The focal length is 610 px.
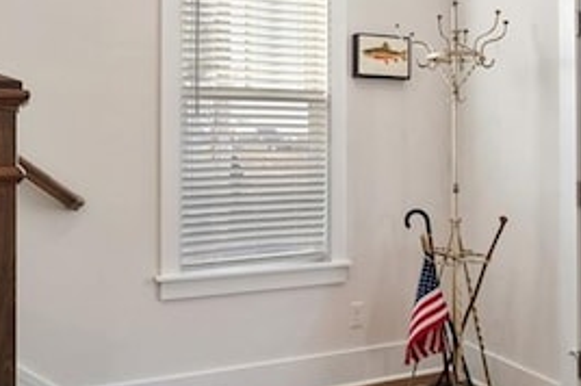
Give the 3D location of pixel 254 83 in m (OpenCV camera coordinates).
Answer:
(-0.17, -0.54, 2.94)

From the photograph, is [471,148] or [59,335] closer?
[59,335]

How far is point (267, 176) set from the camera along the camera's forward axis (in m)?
3.02

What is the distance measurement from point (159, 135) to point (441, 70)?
1.57m

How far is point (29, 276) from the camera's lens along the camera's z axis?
2634mm

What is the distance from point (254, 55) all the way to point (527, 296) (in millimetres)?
1736

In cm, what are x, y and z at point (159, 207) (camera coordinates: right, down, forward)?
(-60, 5, 280)

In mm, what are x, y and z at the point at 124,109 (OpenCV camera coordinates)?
(-739, -381, 2711)

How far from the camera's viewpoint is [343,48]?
308 cm

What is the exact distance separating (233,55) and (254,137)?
41 centimetres

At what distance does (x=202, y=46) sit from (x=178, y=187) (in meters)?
0.67

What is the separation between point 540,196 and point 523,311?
1.85ft

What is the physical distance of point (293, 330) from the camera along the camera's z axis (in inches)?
122

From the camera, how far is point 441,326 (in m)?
2.85

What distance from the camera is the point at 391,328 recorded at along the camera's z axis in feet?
10.9

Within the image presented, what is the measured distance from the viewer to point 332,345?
3193mm

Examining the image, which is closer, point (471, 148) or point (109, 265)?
point (109, 265)

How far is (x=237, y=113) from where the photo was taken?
293 cm

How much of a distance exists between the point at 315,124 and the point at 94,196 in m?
1.12

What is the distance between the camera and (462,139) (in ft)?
10.9
